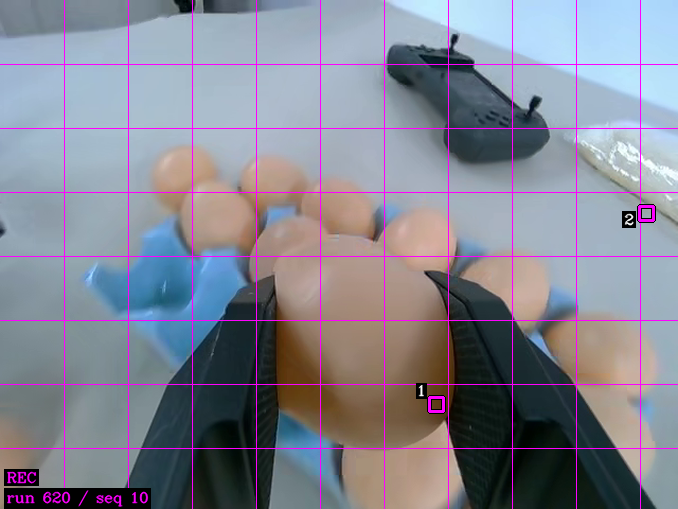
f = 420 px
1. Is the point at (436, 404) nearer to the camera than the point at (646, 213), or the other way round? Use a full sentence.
Checking the point at (646, 213) against the point at (436, 404), the one with less depth is the point at (436, 404).
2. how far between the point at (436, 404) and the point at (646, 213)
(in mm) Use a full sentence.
The distance of the point at (436, 404) from the point at (646, 213) is about 351 millimeters.
